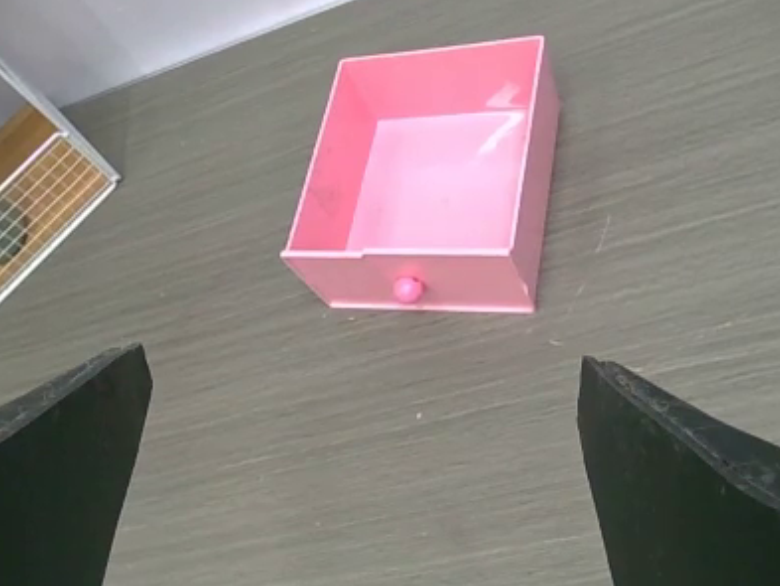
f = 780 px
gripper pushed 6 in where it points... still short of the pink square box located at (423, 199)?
Yes

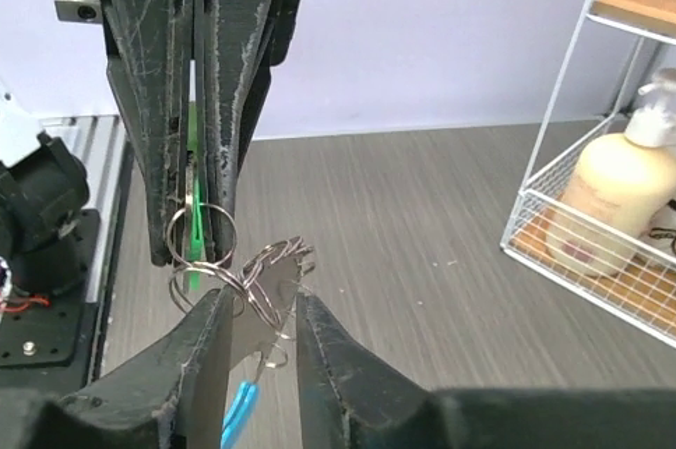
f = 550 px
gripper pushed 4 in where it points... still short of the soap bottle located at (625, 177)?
Yes

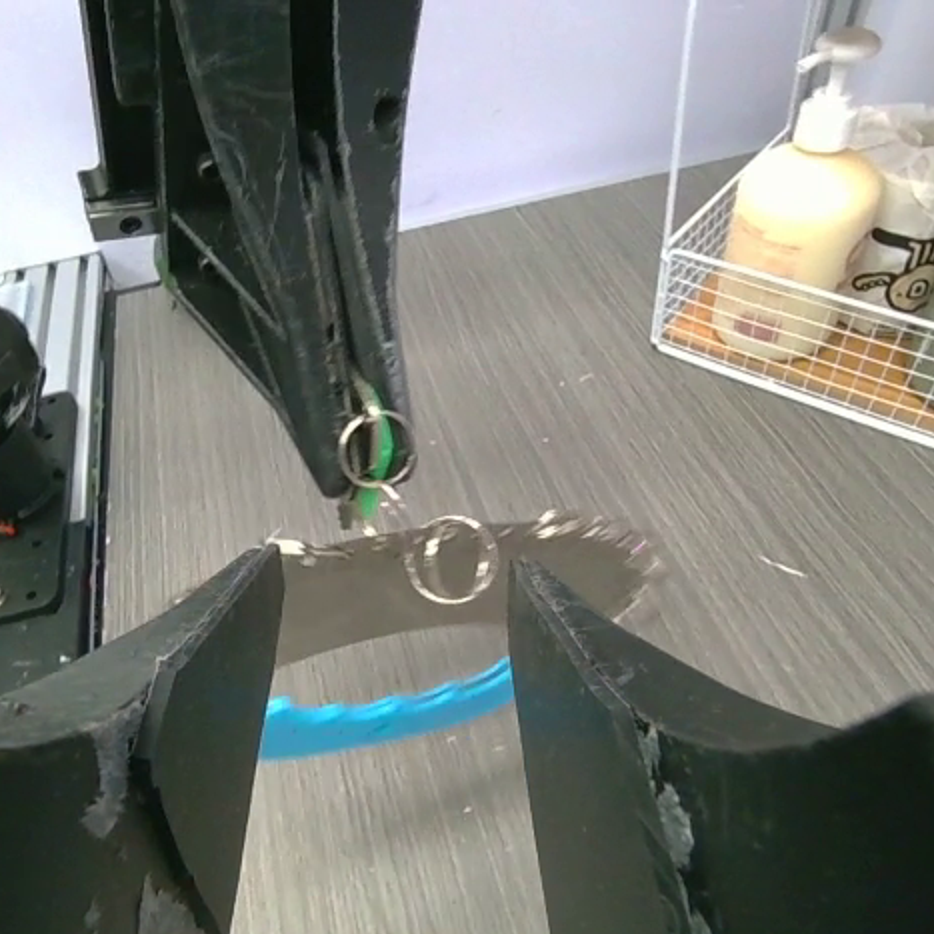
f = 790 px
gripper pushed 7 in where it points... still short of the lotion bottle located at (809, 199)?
Yes

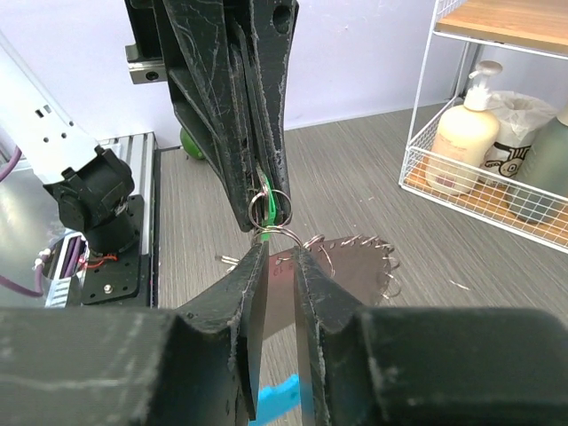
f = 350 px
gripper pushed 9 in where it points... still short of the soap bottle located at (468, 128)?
Yes

